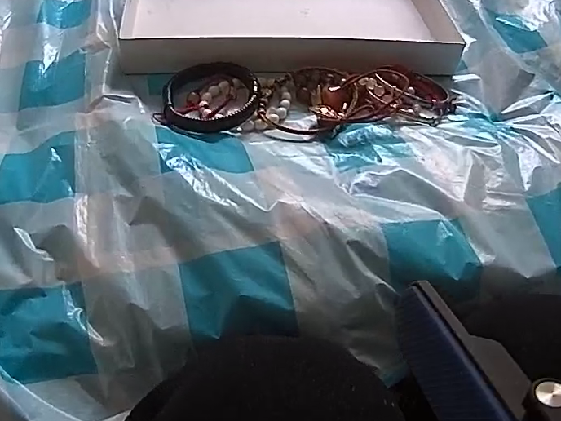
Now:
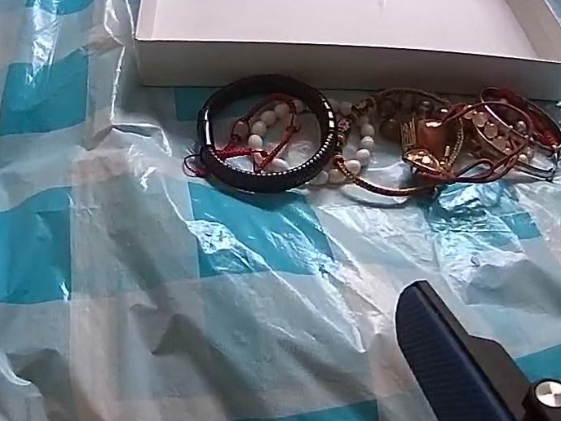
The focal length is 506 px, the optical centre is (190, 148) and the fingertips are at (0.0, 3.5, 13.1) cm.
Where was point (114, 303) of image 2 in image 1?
[103, 196]
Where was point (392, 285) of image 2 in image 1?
[293, 179]
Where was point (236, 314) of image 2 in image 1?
[184, 193]
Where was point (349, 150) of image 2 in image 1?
[271, 108]
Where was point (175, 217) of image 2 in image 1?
[145, 141]
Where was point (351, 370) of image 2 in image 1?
[260, 221]
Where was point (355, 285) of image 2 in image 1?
[266, 177]
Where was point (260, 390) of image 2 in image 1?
[199, 237]
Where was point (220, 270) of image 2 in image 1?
[174, 168]
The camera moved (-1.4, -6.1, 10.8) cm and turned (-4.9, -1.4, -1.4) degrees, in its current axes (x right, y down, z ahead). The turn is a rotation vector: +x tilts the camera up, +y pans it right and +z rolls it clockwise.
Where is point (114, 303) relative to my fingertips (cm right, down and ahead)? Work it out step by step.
In image 1: (103, 196)
Lens distortion: small
Corrected for the turn = (103, 196) rotated by (4.9, 1.4, 1.4) degrees = (115, 151)
Parallax in y = 151 - 303 = -152 px
Pixels from centre = 151 - 148 = 3 px
Depth = (focal length · move down - pixels from centre · move ahead) / parallax = (506 · (-6.1) - 3 · 10.8) / (-152) = (-3086.6 - 32.4) / (-152) = -3119 / (-152) = 20.5 cm
Right of the camera ≈ -3.2 cm
Down from the camera ≈ 6.6 cm
From the fingertips = (right, down, depth) - fingertips = (-3.2, 6.6, 20.5) - (0.0, 3.5, 13.1) = (-3.2, 3.1, 7.4) cm
Would closing now pinch that exact spot? no
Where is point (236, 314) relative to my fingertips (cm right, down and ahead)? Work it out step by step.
In image 1: (184, 193)
Lens distortion: small
Corrected for the turn = (184, 193) rotated by (4.9, 1.4, 1.4) degrees = (196, 150)
Parallax in y = 150 - 314 = -164 px
Pixels from centre = 150 - 148 = 2 px
Depth = (focal length · move down - pixels from centre · move ahead) / parallax = (506 · (-6.1) - 2 · 10.8) / (-164) = (-3086.6 - 21.6) / (-164) = -3108.2 / (-164) = 19.0 cm
Right of the camera ≈ 1.8 cm
Down from the camera ≈ 6.5 cm
From the fingertips = (right, down, depth) - fingertips = (1.8, 6.5, 19.0) - (0.0, 3.5, 13.1) = (1.8, 3.0, 5.9) cm
Would closing now pinch that exact spot? no
